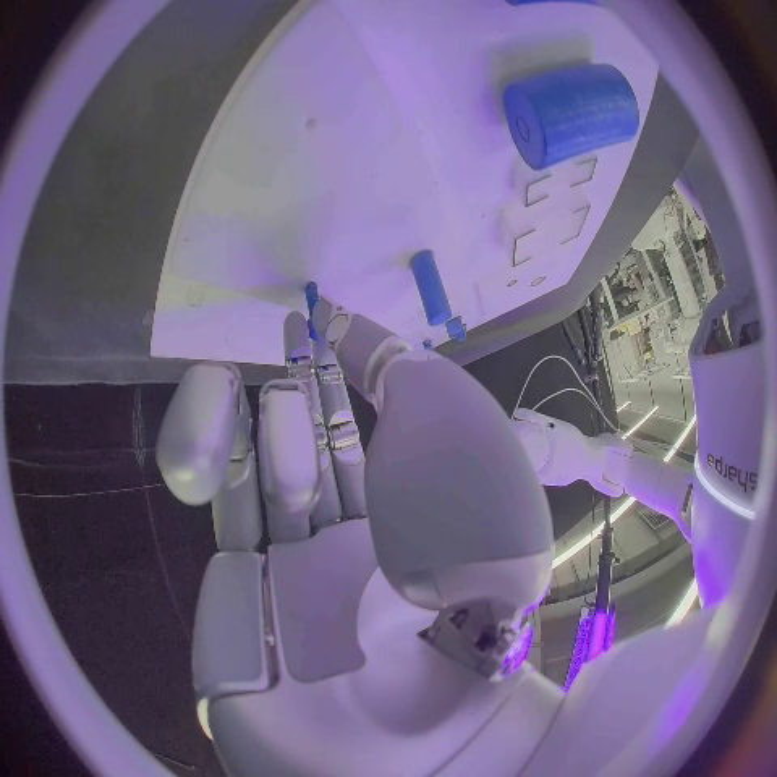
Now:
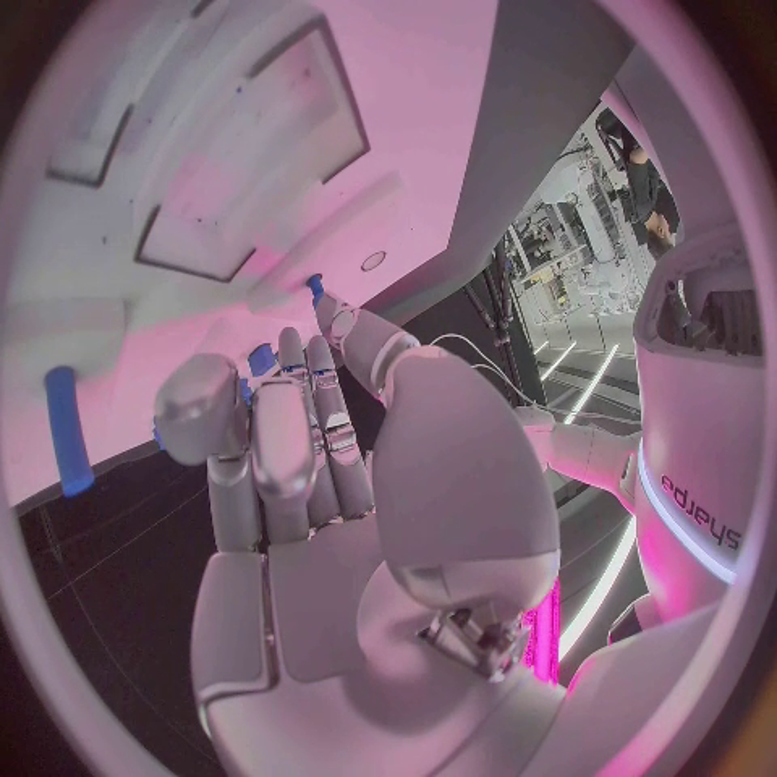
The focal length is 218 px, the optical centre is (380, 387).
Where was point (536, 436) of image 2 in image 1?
[614, 457]
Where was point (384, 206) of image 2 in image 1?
[555, 253]
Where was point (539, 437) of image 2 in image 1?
[617, 459]
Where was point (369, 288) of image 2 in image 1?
[518, 301]
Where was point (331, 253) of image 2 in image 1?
[525, 270]
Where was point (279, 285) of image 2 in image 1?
[498, 279]
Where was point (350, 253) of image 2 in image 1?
[530, 273]
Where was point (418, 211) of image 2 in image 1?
[565, 258]
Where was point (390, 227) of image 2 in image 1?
[551, 264]
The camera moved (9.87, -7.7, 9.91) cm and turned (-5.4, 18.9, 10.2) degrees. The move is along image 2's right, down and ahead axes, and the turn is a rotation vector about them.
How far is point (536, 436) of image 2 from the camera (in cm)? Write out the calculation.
Same point in image 1: (614, 457)
Lens distortion: too large to triangulate
Estimated depth ≈ 38.2 cm
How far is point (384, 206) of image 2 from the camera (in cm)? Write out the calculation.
Same point in image 1: (555, 253)
Lens distortion: too large to triangulate
Estimated depth ≈ 11.2 cm
